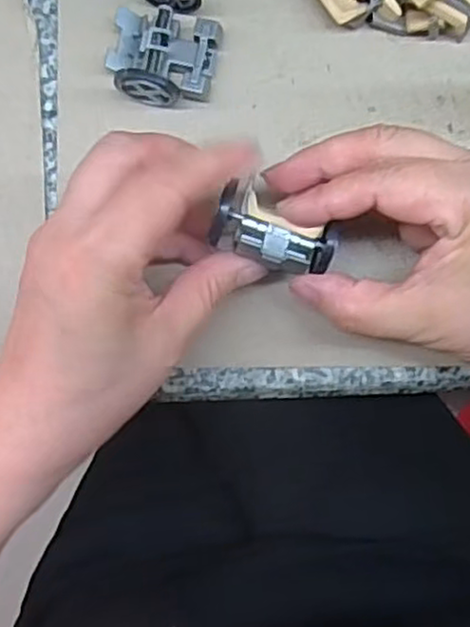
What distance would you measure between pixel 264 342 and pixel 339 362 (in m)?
0.034

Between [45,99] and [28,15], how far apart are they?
38mm

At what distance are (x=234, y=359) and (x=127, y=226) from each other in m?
0.097

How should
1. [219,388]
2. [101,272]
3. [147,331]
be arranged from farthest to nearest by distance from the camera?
[219,388]
[147,331]
[101,272]

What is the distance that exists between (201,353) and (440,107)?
15.2cm

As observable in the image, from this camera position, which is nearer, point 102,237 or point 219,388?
point 102,237

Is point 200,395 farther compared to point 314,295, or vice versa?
point 200,395

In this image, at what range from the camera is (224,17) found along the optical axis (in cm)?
30.9

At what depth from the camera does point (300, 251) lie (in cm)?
26.8

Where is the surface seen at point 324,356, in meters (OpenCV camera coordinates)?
(0.039, 0.019, 0.299)

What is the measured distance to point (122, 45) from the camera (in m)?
0.301

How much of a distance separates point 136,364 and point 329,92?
156mm

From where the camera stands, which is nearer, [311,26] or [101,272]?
[101,272]

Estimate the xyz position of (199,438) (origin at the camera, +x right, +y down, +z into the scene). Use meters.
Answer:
(-0.022, 0.080, 0.434)

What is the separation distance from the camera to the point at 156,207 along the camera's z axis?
8.81 inches

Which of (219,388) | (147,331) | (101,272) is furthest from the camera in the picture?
(219,388)

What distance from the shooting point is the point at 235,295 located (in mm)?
299

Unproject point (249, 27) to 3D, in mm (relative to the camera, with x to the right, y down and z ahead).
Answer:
(6, -127, 310)

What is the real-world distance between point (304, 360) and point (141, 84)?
0.135m

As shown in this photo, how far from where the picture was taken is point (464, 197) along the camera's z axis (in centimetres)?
23.3

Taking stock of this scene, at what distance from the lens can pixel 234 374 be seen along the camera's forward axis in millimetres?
298

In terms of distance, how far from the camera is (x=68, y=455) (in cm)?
24.0

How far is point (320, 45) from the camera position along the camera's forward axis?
12.24 inches
